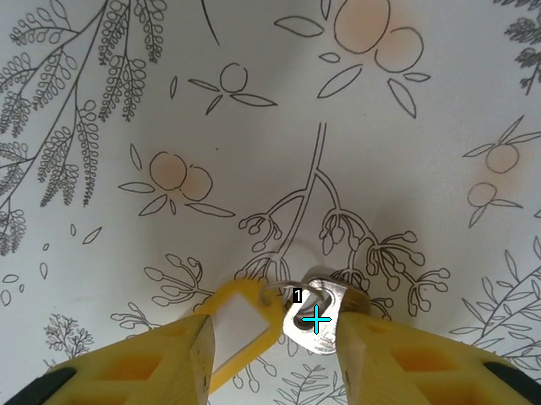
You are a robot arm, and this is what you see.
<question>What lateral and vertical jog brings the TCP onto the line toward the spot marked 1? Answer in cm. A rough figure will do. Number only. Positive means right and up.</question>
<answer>[+1, +0]</answer>
